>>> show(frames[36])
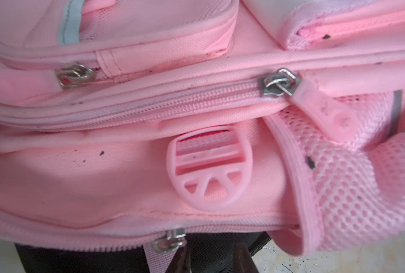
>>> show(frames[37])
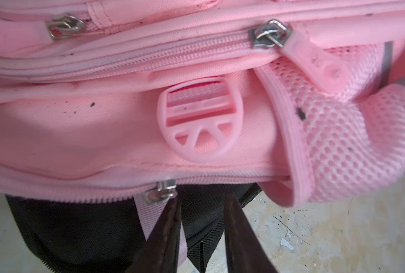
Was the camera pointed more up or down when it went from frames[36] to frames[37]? down
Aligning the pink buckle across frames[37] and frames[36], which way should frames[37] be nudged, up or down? down
